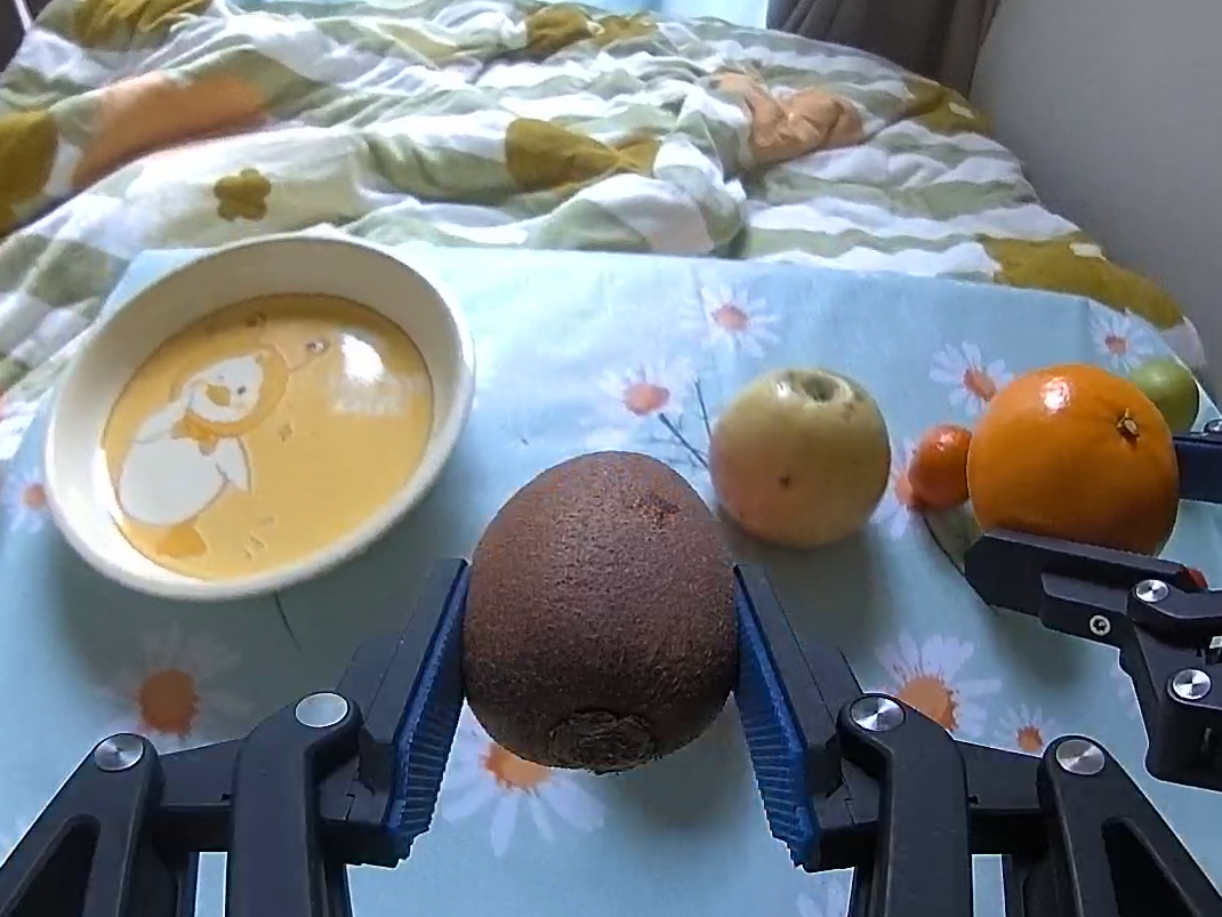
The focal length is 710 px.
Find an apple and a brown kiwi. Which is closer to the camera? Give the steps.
Apple: pixel (800, 450), depth ≈ 24.3 cm
Brown kiwi: pixel (596, 636), depth ≈ 9.5 cm
Comparison: 9.5 < 24.3
Answer: brown kiwi
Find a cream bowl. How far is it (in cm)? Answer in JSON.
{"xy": [368, 275], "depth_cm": 32.9}
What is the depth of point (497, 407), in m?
0.315
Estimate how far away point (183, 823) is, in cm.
6.1
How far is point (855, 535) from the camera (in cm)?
28.4
